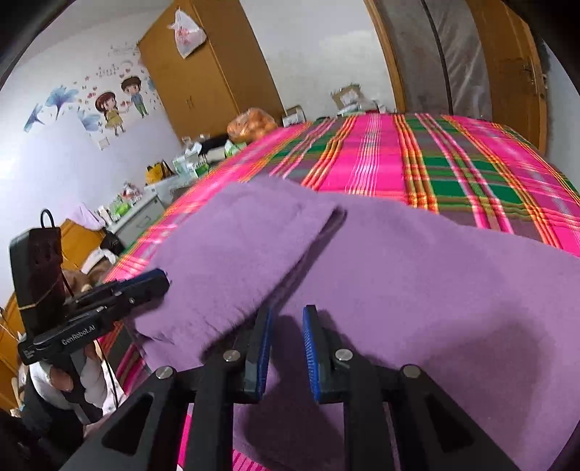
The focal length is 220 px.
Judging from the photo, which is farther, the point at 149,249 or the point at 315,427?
the point at 149,249

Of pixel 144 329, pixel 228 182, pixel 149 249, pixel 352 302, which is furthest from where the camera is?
pixel 228 182

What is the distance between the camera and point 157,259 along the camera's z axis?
22.6 cm

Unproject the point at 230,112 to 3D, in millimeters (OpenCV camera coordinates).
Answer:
(-400, -982, 1273)

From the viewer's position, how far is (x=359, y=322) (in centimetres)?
11.2

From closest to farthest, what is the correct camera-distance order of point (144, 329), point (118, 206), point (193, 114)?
point (144, 329)
point (118, 206)
point (193, 114)

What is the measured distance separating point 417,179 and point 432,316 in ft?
0.574

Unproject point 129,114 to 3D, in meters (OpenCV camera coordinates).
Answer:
(-1.328, -1.177, 1.219)

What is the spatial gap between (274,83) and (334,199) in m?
1.914

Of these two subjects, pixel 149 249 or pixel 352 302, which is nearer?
pixel 352 302

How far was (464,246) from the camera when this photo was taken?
0.367 ft

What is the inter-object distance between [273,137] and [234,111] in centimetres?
99.8

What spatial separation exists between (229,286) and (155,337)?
71 mm

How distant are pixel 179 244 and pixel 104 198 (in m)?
1.664

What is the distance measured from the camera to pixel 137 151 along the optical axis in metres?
1.386

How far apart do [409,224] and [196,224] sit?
0.715 feet

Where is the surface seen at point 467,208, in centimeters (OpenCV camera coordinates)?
(16.5, -4.3, 15.2)

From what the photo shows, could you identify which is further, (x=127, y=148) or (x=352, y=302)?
(x=127, y=148)

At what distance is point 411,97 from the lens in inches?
48.21

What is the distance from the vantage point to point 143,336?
0.481 ft

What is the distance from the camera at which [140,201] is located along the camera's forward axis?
124.2 centimetres

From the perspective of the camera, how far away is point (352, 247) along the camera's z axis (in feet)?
0.492

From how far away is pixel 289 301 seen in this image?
138 mm
